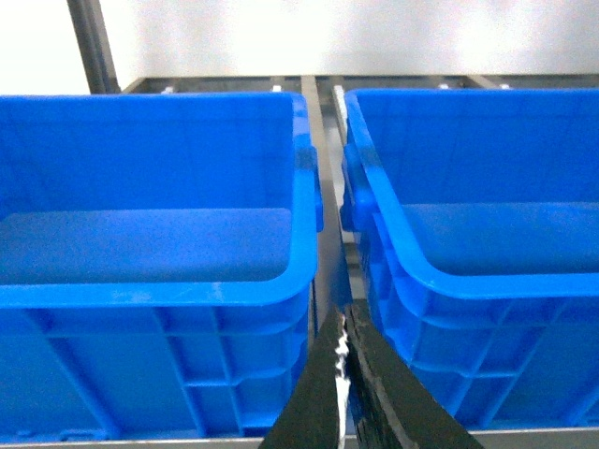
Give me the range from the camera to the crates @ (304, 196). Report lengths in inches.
9.8 in.

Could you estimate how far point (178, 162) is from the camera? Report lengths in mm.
467 mm.

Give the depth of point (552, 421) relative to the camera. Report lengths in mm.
271 mm.

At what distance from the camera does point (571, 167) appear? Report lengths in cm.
49.1 cm.

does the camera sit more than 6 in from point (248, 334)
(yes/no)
Yes.

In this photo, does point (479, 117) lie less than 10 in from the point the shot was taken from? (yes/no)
No.

